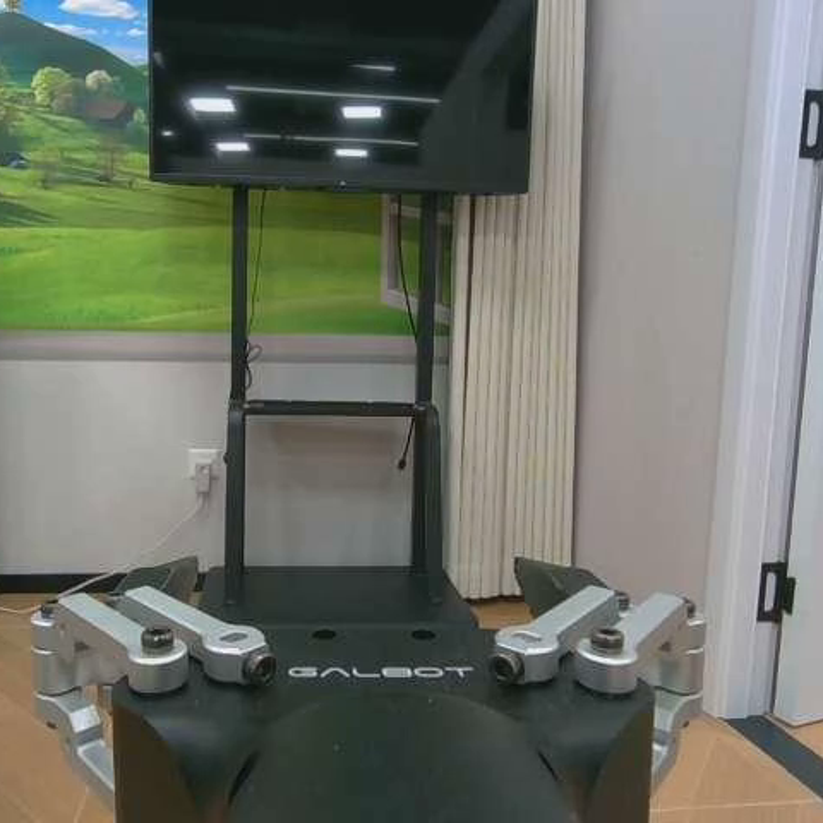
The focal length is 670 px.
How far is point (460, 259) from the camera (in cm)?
186.0
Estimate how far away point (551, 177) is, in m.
1.847
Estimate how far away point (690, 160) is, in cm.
147.8
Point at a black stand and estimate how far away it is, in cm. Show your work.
Location: (426, 583)
Opposite edges: (230, 402), (436, 410)
Size in the image = sqrt((436 - 230)^2 + (410 - 402)^2) = 206 px
Physical size ≈ 54.3 cm
Depth = focal length * physical size / size in the image = 670 * 54.3 / 206 = 176.6 cm
